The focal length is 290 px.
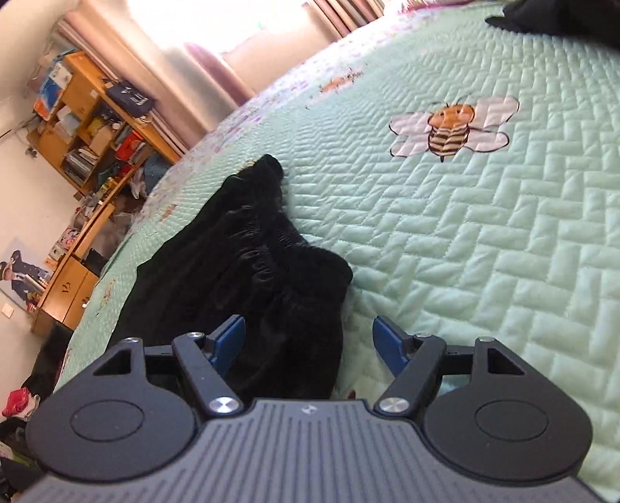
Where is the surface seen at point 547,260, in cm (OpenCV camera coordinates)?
(12.1, 0.5, 11.0)

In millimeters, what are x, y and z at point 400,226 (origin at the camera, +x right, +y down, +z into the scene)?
(63, -17, 195)

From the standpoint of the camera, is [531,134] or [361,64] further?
[361,64]

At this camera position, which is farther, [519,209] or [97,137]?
[97,137]

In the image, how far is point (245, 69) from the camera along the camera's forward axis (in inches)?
82.83

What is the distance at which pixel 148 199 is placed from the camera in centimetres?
141.5

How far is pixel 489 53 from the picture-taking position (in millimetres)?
269

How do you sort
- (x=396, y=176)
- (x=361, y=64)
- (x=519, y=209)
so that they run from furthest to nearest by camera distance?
(x=361, y=64), (x=396, y=176), (x=519, y=209)

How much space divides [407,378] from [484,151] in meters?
0.19

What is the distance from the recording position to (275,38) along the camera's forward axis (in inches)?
77.27

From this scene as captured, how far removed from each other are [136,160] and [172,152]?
0.33 m

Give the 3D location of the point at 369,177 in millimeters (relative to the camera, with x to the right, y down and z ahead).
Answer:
(54, -68, 256)

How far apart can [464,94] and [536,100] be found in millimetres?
89

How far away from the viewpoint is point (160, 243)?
1.944 ft

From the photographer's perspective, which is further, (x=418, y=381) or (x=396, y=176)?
(x=396, y=176)

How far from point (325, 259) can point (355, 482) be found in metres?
0.13

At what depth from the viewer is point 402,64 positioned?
1.346 feet

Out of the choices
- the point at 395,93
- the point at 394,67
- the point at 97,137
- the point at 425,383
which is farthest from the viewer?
the point at 97,137

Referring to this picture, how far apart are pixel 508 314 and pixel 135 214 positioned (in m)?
2.68

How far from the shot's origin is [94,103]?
5.371ft

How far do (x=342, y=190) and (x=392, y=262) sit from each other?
0.372 ft

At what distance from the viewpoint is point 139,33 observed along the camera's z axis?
160.0 cm

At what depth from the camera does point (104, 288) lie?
801 millimetres
